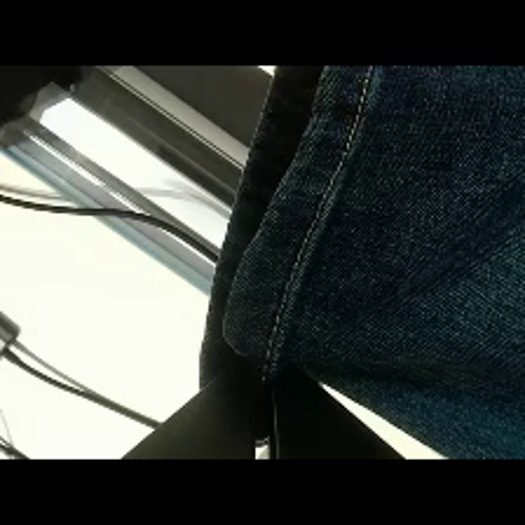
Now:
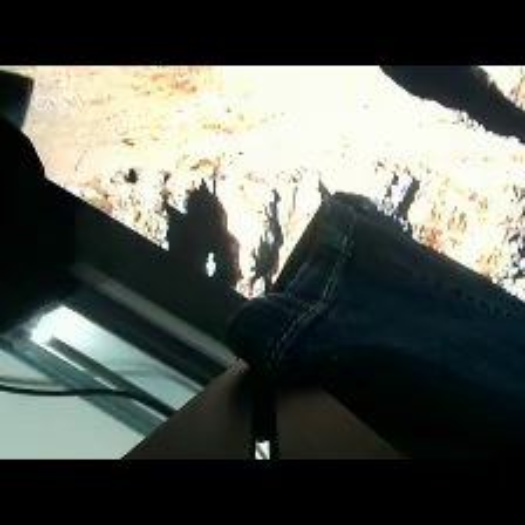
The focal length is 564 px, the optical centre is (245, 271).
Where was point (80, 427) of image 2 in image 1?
[87, 259]
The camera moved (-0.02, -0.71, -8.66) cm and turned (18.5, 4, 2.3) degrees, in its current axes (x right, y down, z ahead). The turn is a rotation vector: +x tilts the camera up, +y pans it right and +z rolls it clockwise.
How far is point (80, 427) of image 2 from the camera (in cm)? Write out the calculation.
Same point in image 1: (87, 259)
Lens distortion: small
Corrected for the turn = (87, 259) rotated by (-18.5, -4, -2.3) degrees = (38, 456)
Shift in x = 38 − 80 = -42 px
Pixels from centre = 38 − 245 = -207 px
Depth = (focal length × move right − pixels from centre × move ahead) / shift = (564 × (-0.02) − (-207) × (-8.66)) / (-42) = (-11.28 − 1792.62) / (-42) = -1803.9 / (-42) = 43.0 cm
